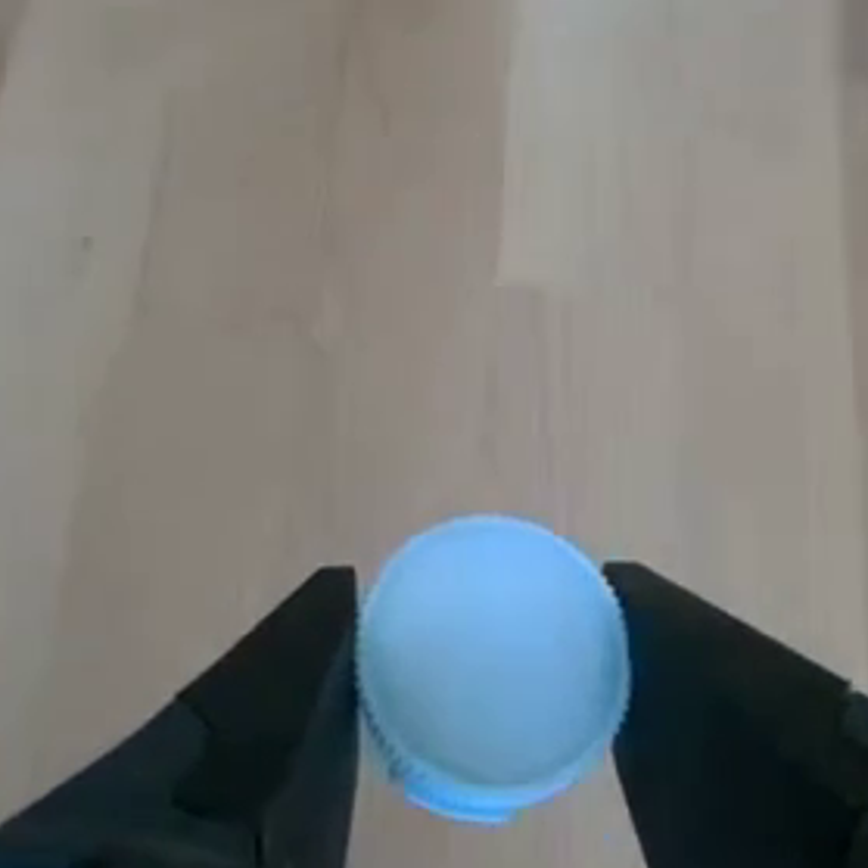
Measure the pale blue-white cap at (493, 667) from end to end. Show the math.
Real size ≈ 2.7 cm
Endpoints: (426, 534), (556, 793)
Size in pixels = √((556 - 426)² + (793 - 534)²) = 290 px
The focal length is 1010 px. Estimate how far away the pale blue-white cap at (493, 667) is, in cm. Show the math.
Depth = focal length × real size / size in pixels = 1010 × 2.7 / 290 = 9.4 cm
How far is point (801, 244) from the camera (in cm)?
27.3
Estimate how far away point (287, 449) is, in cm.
24.8
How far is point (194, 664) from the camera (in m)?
0.229
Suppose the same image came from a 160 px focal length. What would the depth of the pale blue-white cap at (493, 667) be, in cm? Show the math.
Depth = focal length × real size / size in pixels = 160 × 2.7 / 290 = 1.5 cm
